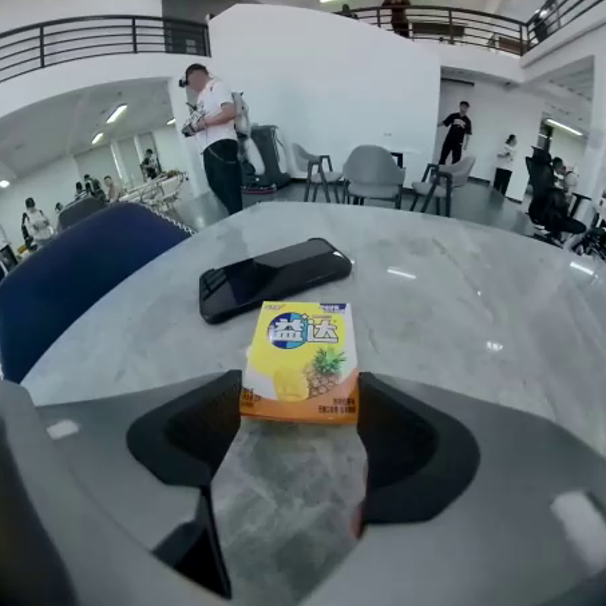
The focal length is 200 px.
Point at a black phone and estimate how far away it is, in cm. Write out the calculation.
Location: (276, 277)
Edges: (198, 302), (339, 251)
Size in pixels = √((339 − 198)² + (302 − 251)²) = 150 px
Real size ≈ 15.2 cm
Distance = focal length × real size / size in pixels = 200 × 15.2 / 150 = 20.3 cm
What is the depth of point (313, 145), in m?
2.924
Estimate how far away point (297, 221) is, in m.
0.324
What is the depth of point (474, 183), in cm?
374.8
